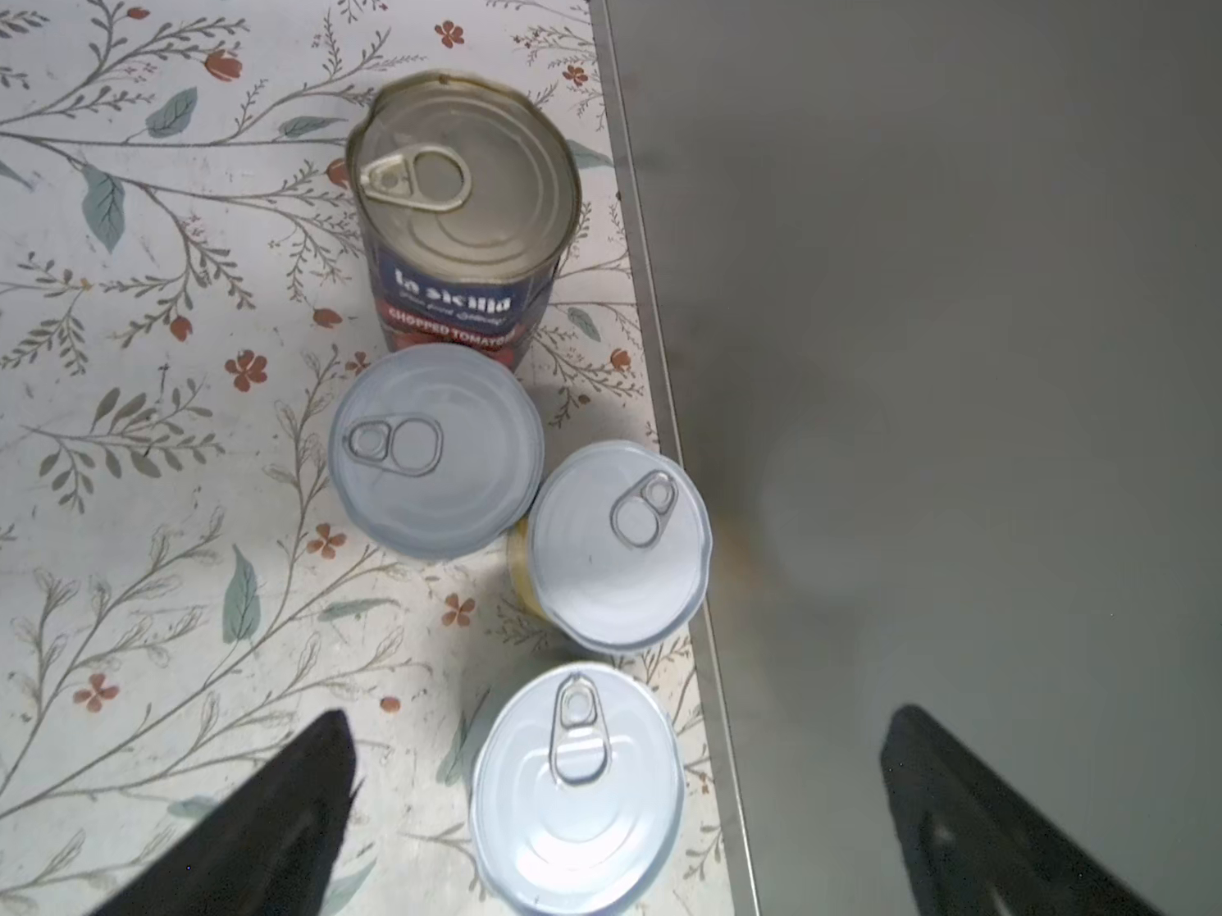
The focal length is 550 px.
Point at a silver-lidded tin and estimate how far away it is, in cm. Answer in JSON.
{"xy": [576, 791], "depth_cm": 18.7}
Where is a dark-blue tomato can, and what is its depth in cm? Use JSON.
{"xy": [465, 213], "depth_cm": 17.9}
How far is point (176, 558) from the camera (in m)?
0.219
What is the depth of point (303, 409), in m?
0.247
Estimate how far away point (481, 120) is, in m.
0.188
